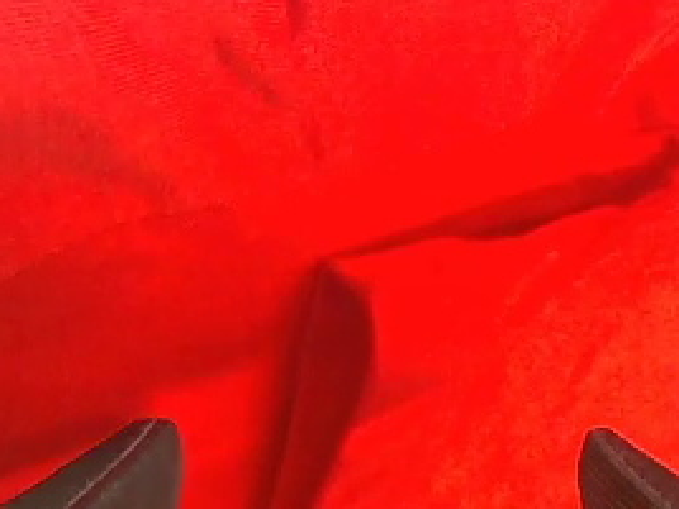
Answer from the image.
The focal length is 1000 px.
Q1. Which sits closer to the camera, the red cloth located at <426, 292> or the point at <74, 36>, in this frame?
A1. The point at <74, 36>.

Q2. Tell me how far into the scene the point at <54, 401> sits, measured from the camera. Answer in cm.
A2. 15.1 cm.

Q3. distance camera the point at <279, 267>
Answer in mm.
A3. 160 mm.

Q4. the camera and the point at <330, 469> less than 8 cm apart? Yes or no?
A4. No.

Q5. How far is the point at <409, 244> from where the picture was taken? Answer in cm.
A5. 17.2 cm.

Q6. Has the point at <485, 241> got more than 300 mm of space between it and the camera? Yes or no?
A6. No.

